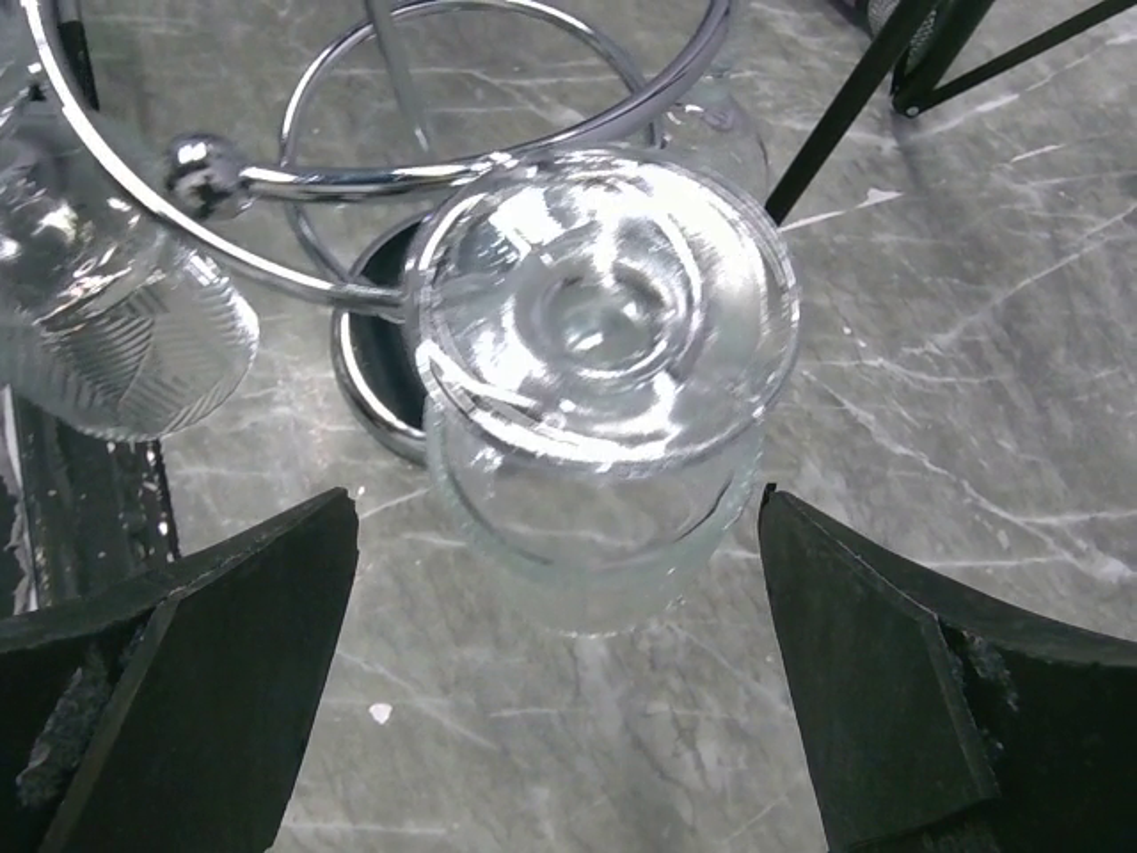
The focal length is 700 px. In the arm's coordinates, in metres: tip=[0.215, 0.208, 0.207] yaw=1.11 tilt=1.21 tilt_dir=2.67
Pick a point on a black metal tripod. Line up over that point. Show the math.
Black metal tripod: at (917, 87)
Going straight down, the gripper lands at: (556, 509)
Offset right in the picture ≈ 0.199 m
Offset up in the picture ≈ 0.281 m
Picture right, in the arm's axes = (cos(yaw), sin(yaw)) = (cos(1.11), sin(1.11)) = (0.445, 0.896)
Picture up, in the arm's axes = (-sin(yaw), cos(yaw)) = (-0.896, 0.445)
Move = offset right * picture right + offset up * picture up = 0.199 * (0.445, 0.896) + 0.281 * (-0.896, 0.445) = (-0.163, 0.303) m
Target = tip + move = (0.215, 0.208) + (-0.163, 0.303) = (0.052, 0.511) m
Distance to move = sqrt((-0.163)^2 + 0.303^2) = 0.344 m
Lined up before moving (within 0.02 m)? 0.344 >= 0.02, so no
